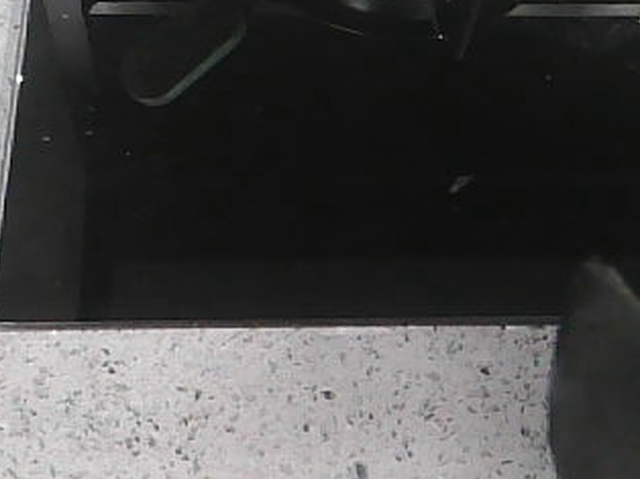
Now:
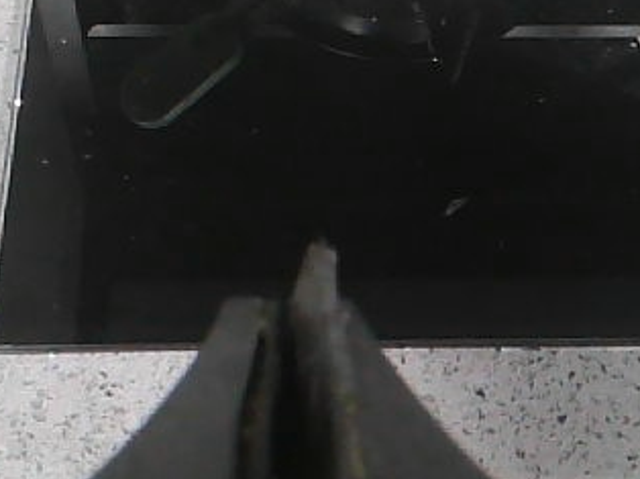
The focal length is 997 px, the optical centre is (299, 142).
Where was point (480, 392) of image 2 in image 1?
[484, 370]
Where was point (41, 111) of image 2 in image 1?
[42, 87]
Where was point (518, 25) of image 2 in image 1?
[522, 3]
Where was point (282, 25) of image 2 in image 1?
[285, 1]
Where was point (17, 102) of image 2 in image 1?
[18, 79]
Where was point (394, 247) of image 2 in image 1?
[398, 225]
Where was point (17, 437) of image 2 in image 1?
[19, 414]
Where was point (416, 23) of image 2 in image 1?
out of view
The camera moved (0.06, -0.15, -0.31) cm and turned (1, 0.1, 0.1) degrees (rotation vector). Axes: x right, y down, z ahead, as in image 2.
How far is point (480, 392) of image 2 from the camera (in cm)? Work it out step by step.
Match in image 1: (484, 370)
Lens distortion: small
Corrected for the turn = (484, 370) rotated by (-1, -0.1, -0.1) degrees = (483, 388)
Disparity in y = 388 - 392 = -4 px, too small to triangulate
Depth ≈ 30.1 cm
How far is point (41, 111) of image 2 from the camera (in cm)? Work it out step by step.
Match in image 1: (42, 87)
Lens distortion: small
Corrected for the turn = (42, 87) rotated by (-1, -0.1, -0.1) degrees = (40, 105)
Disparity in y = 105 - 111 = -6 px, too small to triangulate
Depth ≈ 34.1 cm
